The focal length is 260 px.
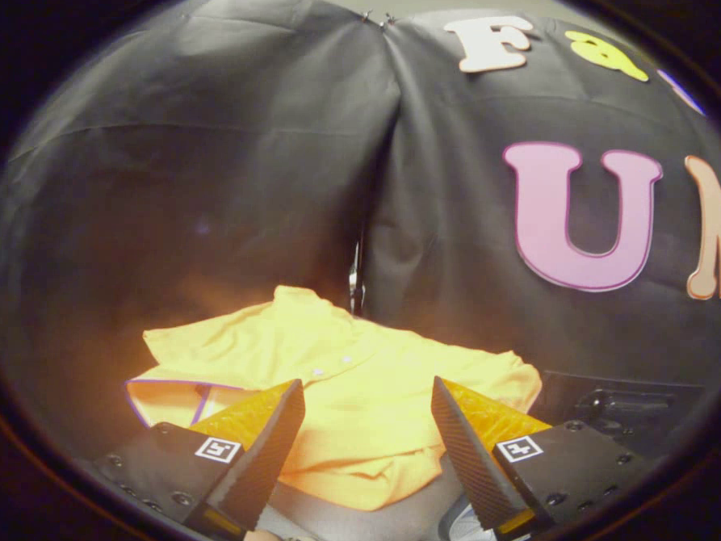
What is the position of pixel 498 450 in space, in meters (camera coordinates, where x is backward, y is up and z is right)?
(-0.058, -0.068, 0.044)

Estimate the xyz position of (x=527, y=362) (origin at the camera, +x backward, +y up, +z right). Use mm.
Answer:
(-426, -211, 335)

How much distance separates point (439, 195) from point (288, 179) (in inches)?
11.52

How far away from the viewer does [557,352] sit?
1.244 ft

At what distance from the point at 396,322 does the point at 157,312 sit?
0.502m

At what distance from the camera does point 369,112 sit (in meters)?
0.453

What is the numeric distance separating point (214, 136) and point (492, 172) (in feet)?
1.676

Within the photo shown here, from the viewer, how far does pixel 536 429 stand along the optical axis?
0.069m

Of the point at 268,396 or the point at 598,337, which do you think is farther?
the point at 598,337

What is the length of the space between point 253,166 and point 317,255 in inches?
9.09

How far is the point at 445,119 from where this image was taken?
448 mm

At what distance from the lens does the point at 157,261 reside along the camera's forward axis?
35.7cm

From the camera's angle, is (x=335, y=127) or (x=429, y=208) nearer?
(x=335, y=127)

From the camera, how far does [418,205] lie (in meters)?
0.516

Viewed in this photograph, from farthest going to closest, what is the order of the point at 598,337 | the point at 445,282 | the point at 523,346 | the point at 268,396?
the point at 445,282
the point at 523,346
the point at 598,337
the point at 268,396

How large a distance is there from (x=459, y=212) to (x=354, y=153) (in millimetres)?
245

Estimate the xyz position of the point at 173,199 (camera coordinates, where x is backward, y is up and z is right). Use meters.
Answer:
(-0.346, 0.139, -0.315)

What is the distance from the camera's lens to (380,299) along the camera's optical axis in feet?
1.926

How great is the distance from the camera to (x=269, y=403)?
0.354ft

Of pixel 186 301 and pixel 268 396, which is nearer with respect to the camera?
pixel 268 396

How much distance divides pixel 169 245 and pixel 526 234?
62.8 cm

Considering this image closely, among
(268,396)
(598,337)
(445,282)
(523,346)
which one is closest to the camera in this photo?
(268,396)

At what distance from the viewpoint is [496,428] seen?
77 mm
